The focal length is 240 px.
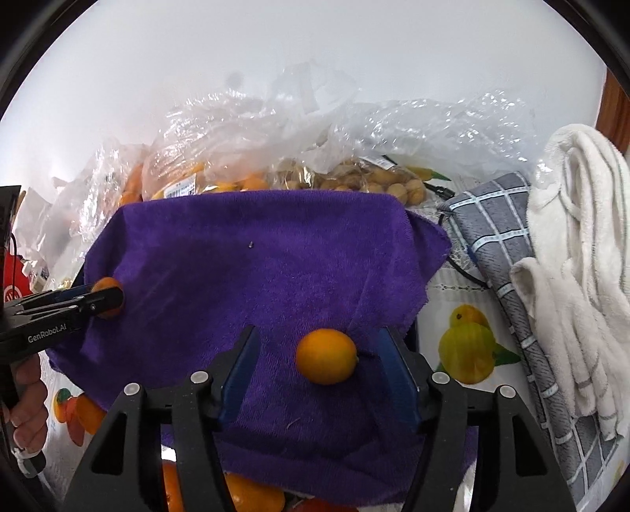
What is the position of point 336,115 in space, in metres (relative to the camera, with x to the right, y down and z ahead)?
(0.015, -0.139, 0.191)

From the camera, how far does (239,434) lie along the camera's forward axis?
0.118m

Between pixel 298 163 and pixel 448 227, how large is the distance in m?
0.159

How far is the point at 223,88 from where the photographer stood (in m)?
0.227

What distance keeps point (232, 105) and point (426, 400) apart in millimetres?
292

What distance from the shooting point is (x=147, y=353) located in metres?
0.151

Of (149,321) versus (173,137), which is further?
(173,137)

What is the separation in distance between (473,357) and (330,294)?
119 millimetres

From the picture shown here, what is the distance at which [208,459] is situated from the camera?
4.1 cm

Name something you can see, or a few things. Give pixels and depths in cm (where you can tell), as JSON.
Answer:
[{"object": "small smooth orange", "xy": [326, 357], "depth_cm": 12.3}, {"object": "purple towel", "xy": [256, 276], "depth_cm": 19.2}, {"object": "white towel", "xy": [583, 236]}, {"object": "grey checked cloth", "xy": [504, 244], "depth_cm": 15.7}]

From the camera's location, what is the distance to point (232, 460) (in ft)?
0.288

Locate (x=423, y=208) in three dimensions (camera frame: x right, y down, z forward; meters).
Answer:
(0.106, -0.060, 0.226)

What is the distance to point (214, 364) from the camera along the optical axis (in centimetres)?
8.1

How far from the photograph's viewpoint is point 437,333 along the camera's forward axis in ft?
0.518

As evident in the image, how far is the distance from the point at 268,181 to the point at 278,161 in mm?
24

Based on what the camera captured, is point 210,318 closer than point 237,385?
No

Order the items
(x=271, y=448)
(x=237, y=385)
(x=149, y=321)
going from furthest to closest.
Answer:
(x=149, y=321), (x=271, y=448), (x=237, y=385)

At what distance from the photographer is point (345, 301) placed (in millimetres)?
173
